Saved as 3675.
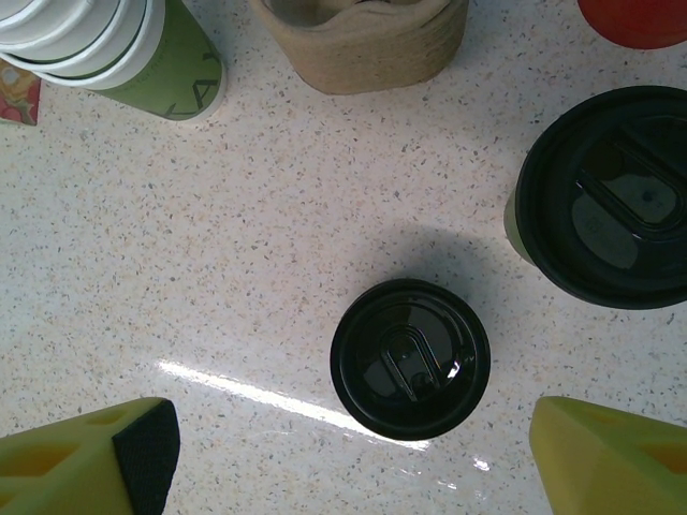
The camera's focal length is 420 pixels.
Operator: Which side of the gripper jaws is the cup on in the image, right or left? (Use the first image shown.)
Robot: left
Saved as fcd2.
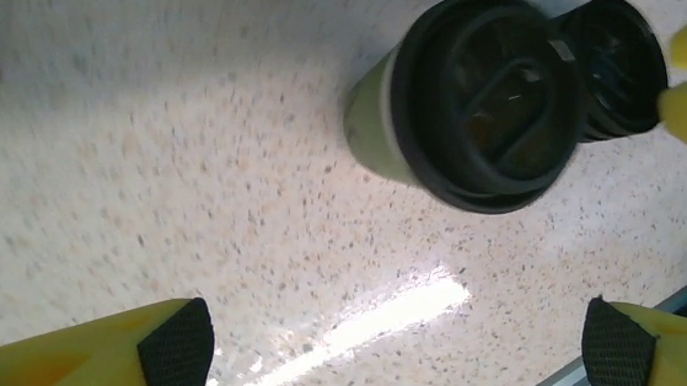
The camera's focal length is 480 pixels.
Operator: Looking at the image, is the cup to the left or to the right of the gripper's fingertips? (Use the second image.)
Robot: right
